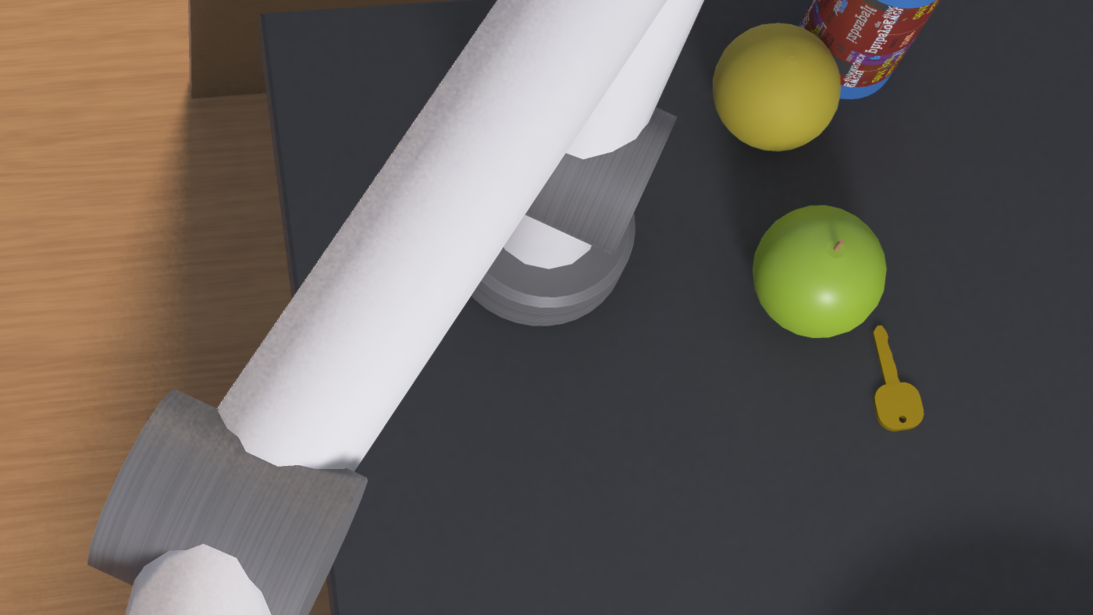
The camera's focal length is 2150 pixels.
Query: The ball at (776, 87) from the key at (894, 391), distance? Use cm. Number only.
Result: 16.8
Query: what is distance of the key at (894, 391) to the camera
Use cm. Number only.
Result: 110.8
Query: From the camera, how far is the spot at (786, 275)? Use cm. Number only.
Result: 106.8
Query: Which is further into the scene, the ball at (776, 87) or the spot at (474, 258)?
Result: ball at (776, 87)
Query: Where along the depth axis is the spot at (862, 314), counting from the camera? Use cm. Number only.
Result: 107.8
